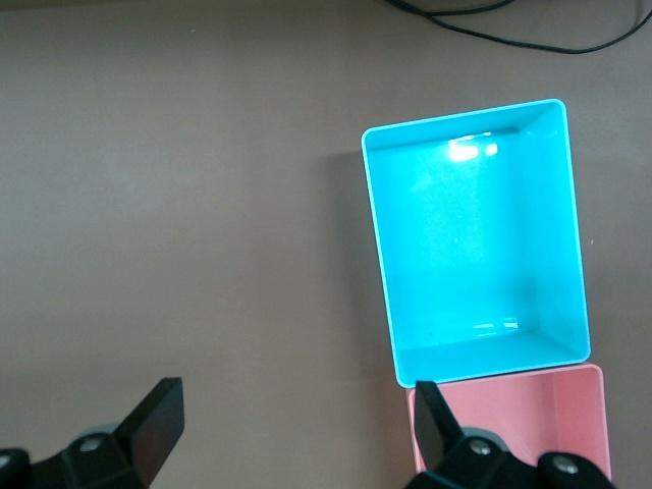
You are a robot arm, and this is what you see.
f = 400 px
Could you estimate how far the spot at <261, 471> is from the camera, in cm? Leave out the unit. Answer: 60.3
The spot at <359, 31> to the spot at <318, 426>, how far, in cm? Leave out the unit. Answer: 57.9
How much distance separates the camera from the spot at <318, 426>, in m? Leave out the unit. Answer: 0.595
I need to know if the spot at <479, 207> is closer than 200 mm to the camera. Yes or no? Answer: No.
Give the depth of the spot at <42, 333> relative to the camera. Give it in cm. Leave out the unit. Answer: 59.4
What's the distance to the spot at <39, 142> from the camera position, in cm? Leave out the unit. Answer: 57.1
